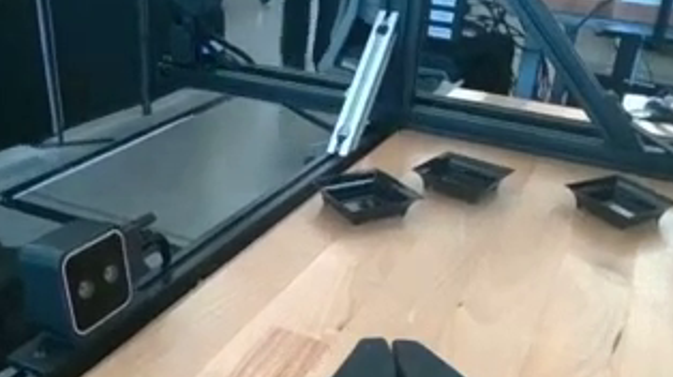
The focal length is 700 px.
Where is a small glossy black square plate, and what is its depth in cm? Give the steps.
Location: (466, 178)
Endpoints: (422, 165), (496, 187)
Size in the image = sqrt((496 - 422)**2 + (187 - 165)**2) = 77 px
Physical size ~ 6.2 cm
Depth = focal length * physical size / size in the image = 700 * 6.2 / 77 = 56.4 cm
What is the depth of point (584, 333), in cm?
38.5
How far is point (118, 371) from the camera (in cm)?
32.9
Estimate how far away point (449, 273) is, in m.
0.434
